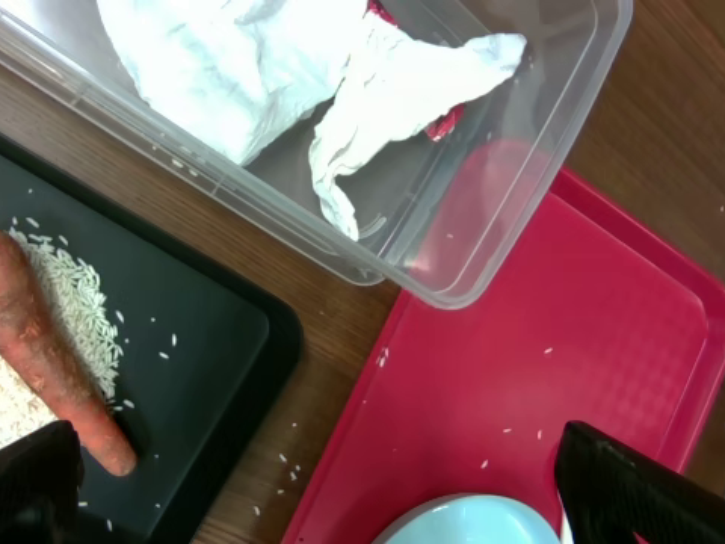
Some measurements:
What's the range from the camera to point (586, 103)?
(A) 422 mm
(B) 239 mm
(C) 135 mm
(B) 239 mm
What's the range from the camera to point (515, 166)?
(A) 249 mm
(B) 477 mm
(A) 249 mm
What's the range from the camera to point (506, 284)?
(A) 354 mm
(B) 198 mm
(A) 354 mm
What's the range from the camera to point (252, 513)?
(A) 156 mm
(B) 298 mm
(B) 298 mm
